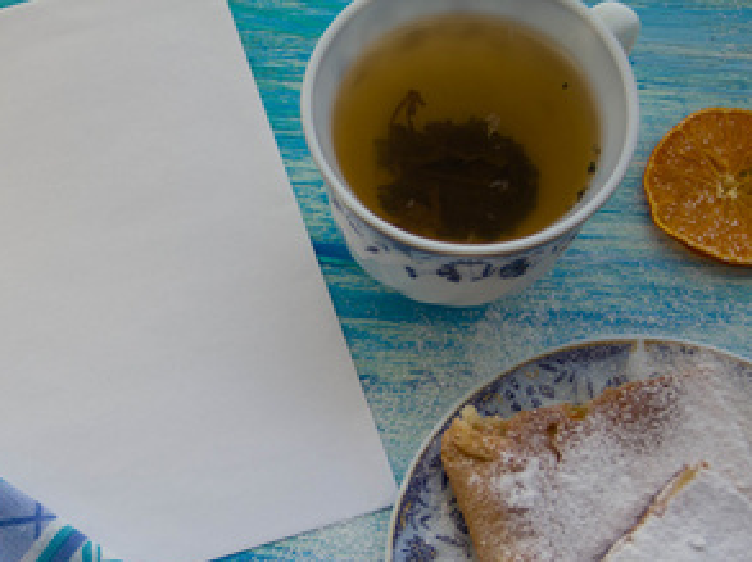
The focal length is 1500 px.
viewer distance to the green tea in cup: 0.47 m.
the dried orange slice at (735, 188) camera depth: 0.49 m.
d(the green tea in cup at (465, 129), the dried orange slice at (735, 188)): 0.09 m.
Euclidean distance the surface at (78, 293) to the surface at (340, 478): 0.11 m.
